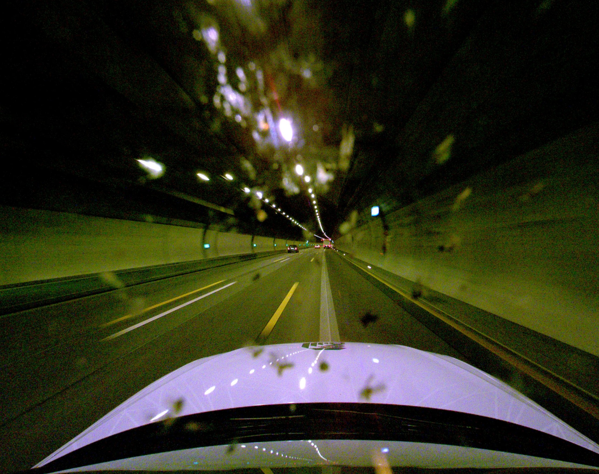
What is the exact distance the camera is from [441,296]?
666 centimetres

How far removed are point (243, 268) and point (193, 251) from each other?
32.3ft

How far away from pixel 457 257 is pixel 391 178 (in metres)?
5.06

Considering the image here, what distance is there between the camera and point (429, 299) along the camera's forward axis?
21.2ft

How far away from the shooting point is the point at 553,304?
3.71 metres

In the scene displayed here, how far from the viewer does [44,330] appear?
5.24 m

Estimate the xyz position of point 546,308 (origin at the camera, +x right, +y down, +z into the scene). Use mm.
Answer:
(3873, 1107, 3817)

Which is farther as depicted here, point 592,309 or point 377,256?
point 377,256

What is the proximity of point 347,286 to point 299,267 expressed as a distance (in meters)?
8.19

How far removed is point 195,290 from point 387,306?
6290 mm

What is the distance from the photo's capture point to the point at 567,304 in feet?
11.5

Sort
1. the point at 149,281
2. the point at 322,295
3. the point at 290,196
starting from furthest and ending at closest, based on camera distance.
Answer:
the point at 290,196 → the point at 149,281 → the point at 322,295

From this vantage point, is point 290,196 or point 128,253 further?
point 290,196

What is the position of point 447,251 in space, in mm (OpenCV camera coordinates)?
(4380, 431, 7434)

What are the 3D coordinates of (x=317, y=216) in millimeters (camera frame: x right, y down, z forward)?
(4189, -4400, 57632)

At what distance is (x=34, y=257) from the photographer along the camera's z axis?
1200 cm

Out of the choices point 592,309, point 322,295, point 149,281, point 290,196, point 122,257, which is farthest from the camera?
point 290,196

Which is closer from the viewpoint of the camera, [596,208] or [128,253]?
[596,208]

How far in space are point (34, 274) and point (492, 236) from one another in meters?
16.5

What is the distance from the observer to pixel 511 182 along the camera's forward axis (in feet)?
15.6

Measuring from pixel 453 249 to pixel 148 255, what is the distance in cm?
1905

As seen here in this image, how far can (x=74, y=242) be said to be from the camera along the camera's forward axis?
13774 millimetres

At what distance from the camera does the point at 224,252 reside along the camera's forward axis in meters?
34.4
